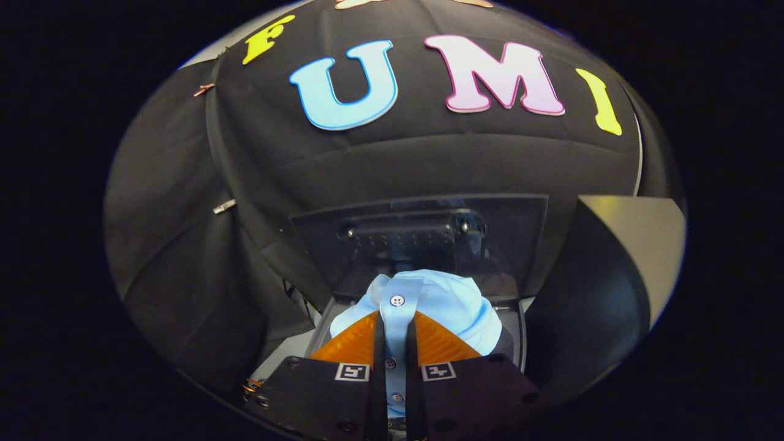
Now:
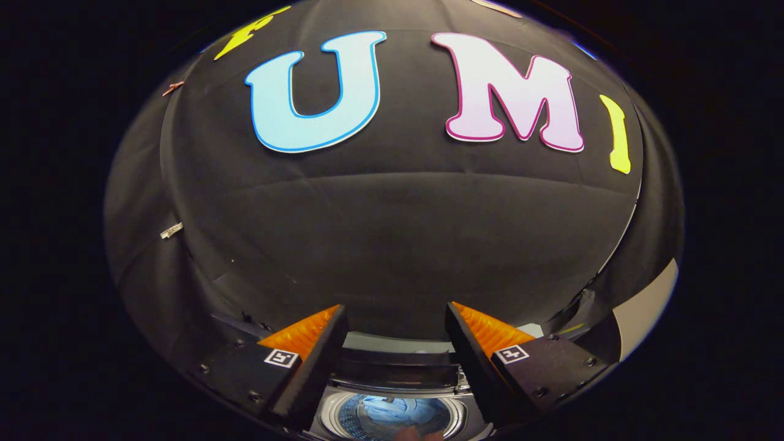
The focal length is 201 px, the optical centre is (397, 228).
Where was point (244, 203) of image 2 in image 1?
[298, 172]
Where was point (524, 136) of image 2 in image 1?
[508, 105]
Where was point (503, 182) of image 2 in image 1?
[498, 139]
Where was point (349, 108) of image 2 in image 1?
[377, 96]
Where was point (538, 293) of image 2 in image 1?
[553, 245]
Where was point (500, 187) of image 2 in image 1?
[496, 143]
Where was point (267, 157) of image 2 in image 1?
[319, 135]
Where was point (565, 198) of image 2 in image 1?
[556, 152]
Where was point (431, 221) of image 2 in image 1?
[446, 172]
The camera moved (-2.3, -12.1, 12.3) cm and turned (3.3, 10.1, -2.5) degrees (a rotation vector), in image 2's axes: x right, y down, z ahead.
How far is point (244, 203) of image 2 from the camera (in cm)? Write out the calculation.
Same point in image 1: (298, 172)
Lens distortion: too large to triangulate
Depth by eye ≈ 39.5 cm
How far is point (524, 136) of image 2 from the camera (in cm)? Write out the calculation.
Same point in image 1: (508, 105)
Lens distortion: too large to triangulate
Depth by eye ≈ 29.8 cm
